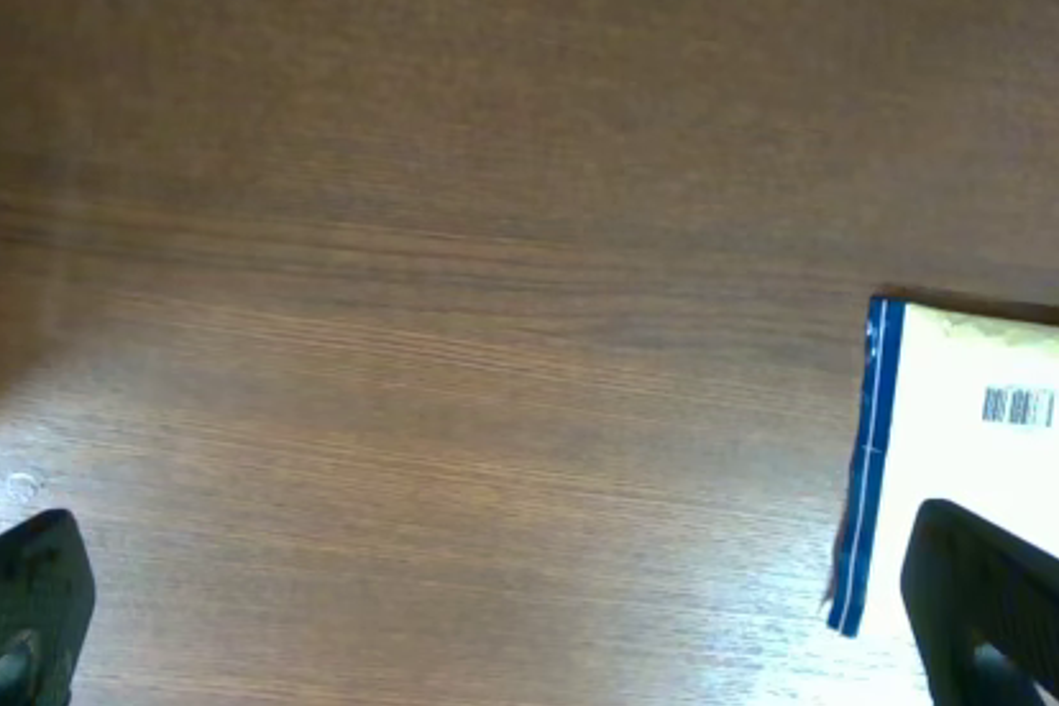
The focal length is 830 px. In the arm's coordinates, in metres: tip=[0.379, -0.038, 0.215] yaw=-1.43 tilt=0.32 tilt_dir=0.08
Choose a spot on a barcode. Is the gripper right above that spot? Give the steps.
Barcode: pixel (1016, 405)
Going straight down, the gripper lands at: (487, 265)
Offset right in the image ≈ 0.210 m
Offset up in the image ≈ -0.053 m
Image right, in the arm's axes = (cos(yaw), sin(yaw)) = (cos(-1.43), sin(-1.43)) = (0.140, -0.990)
Image up, in the arm's axes = (-sin(yaw), cos(yaw)) = (0.990, 0.140)
Move = offset right × image right + offset up × image up = 0.210 × (0.140, -0.990) + (-0.053) × (0.990, 0.140) = (-0.023, -0.215) m
Target = tip + move = (0.379, -0.038) + (-0.023, -0.215) = (0.356, -0.253) m
Length of the move = √((-0.023)² + (-0.215)²) = 0.216 m
Lined up (within 0.02 m)? 0.216 ≥ 0.02, so no
